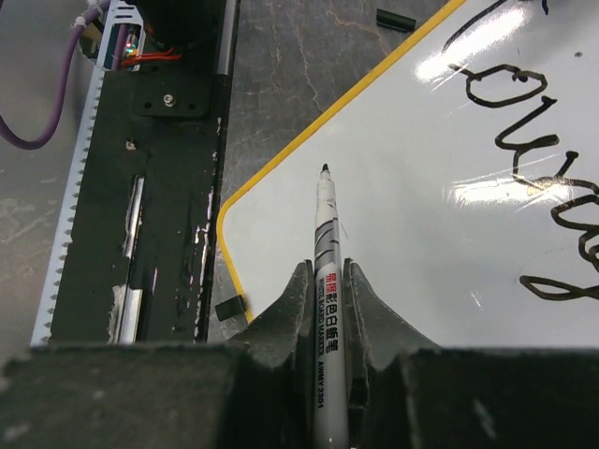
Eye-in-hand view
The scene depth at the point at 528,209 is 17.9 centimetres.
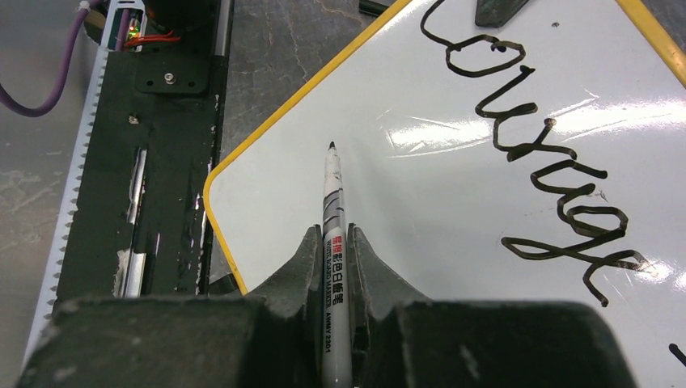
The scene depth at the point at 239,17 is 38.4 centimetres.
